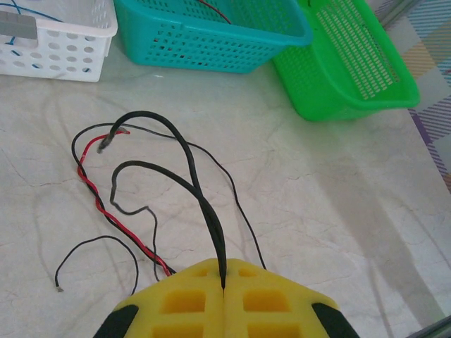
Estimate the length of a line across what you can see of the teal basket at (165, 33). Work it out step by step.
Physical size ≈ 24.3 cm
Edges: (122, 36), (311, 36)
Size in pixels = 311 - 122 = 189 px
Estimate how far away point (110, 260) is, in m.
0.251
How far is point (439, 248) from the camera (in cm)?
50.0
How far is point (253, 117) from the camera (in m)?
0.414
